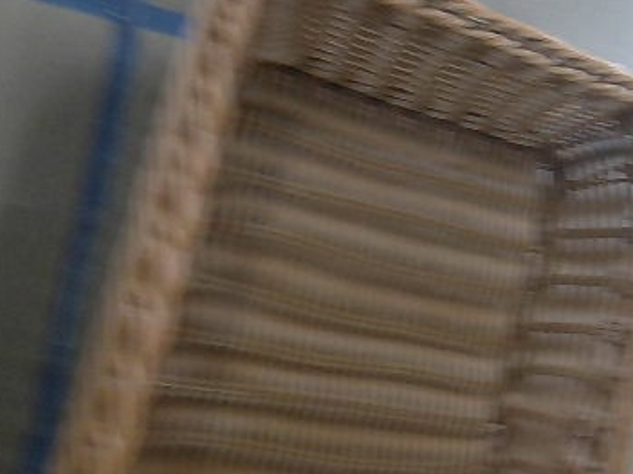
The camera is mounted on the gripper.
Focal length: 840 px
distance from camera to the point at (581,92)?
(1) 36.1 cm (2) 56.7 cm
1
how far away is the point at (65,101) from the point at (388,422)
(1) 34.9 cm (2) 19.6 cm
2
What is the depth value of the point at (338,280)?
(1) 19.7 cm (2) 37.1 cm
2
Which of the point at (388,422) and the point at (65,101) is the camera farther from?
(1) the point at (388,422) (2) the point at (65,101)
1
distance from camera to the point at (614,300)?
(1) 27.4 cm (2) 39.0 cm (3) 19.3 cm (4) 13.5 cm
2
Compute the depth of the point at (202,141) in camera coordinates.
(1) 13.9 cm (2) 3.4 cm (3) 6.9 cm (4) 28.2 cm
4
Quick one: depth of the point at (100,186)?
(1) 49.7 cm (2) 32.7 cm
2
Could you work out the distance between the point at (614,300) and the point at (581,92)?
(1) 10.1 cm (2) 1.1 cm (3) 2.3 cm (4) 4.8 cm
1
